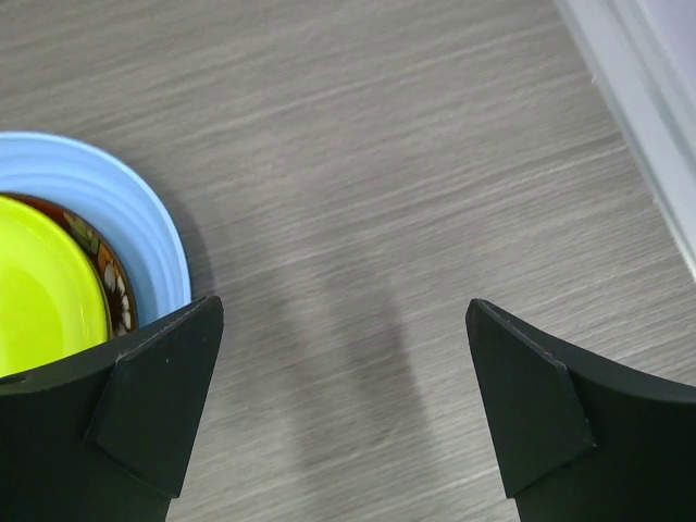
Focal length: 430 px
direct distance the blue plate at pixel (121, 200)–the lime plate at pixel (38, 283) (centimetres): 5
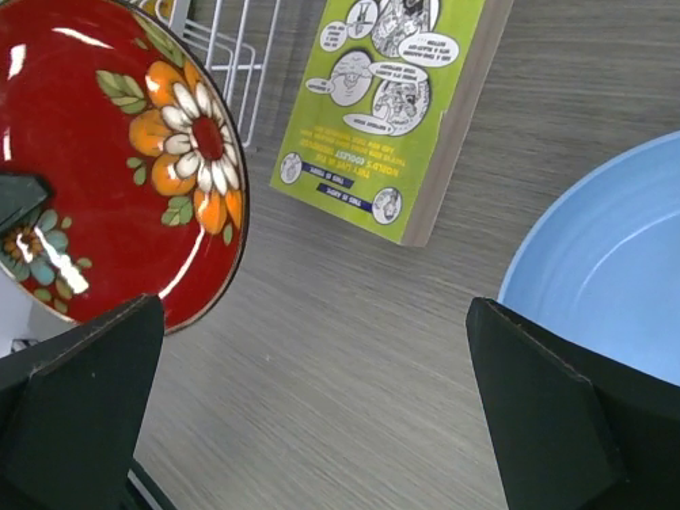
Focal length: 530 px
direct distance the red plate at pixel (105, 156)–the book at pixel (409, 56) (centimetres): 18
